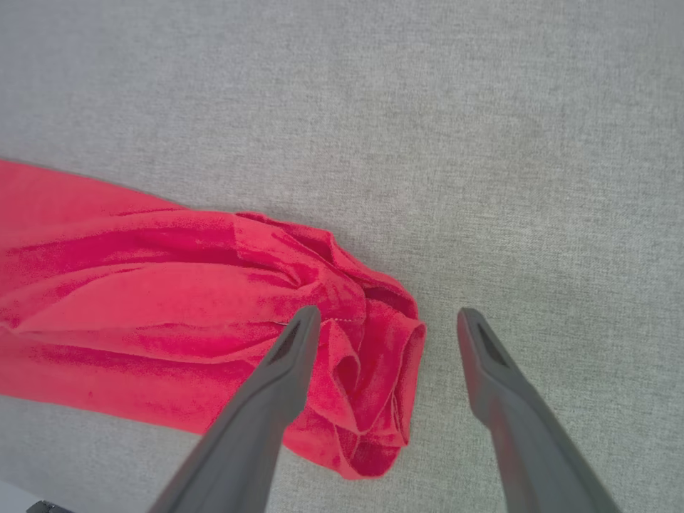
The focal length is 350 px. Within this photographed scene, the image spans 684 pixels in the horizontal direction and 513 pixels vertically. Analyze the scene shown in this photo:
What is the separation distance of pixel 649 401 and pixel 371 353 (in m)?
0.13

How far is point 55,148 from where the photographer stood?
243mm

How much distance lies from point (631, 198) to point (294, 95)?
0.18m

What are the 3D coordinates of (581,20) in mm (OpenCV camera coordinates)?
(128, -127, 170)

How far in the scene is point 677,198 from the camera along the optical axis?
14.5 centimetres

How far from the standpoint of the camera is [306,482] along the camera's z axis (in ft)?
0.60

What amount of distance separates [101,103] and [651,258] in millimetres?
325

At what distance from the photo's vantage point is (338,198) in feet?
0.61

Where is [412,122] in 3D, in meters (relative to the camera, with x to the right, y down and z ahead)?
(0.037, -0.070, 0.181)

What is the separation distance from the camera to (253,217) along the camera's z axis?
0.19m

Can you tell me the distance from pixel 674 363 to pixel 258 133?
235 millimetres

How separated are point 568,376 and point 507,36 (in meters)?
0.18

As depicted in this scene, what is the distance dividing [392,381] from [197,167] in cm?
15.9

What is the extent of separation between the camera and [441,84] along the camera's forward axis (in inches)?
7.11

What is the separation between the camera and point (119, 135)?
229 mm

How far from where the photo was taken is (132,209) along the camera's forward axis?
0.21m

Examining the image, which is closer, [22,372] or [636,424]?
[636,424]

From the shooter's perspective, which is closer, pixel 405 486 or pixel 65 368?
pixel 405 486

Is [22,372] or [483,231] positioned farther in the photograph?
[22,372]

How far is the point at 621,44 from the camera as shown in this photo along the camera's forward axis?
0.16 m

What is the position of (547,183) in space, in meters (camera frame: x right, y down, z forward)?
(0.100, -0.036, 0.160)
